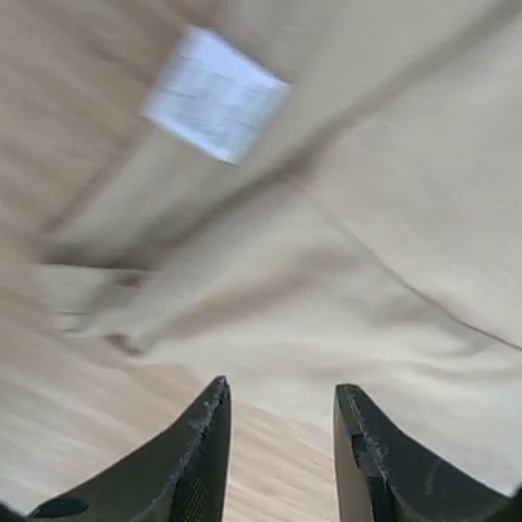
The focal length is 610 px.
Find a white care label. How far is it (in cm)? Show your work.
Location: (213, 98)
Edge pixels: (167, 68), (262, 123)
Span in pixels = sqrt((262 - 167)^2 + (123 - 68)^2) = 110 px
Physical span ≈ 3.3 cm
Distance from the camera = focal length * physical span / span in pixels = 610 * 3.3 / 110 = 18.3 cm
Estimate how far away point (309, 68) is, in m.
0.19
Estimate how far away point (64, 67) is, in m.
0.18
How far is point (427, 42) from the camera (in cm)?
18.6
